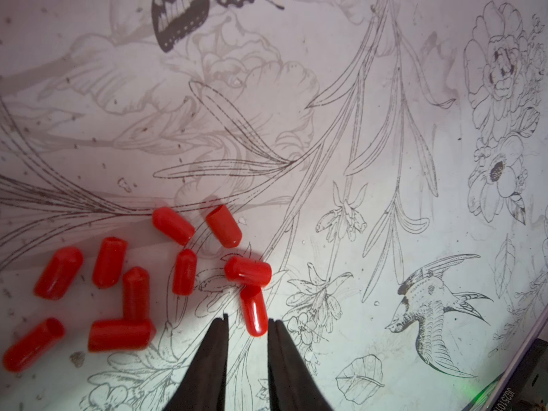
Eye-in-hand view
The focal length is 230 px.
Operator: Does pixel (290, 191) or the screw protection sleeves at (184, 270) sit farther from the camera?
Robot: Pixel (290, 191).
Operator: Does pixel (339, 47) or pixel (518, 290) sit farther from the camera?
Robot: Pixel (518, 290).
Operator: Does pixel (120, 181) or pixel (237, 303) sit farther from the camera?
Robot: Pixel (237, 303).
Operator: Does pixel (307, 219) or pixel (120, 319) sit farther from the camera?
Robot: Pixel (307, 219).
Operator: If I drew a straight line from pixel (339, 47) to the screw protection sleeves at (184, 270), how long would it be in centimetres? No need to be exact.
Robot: About 14 cm.
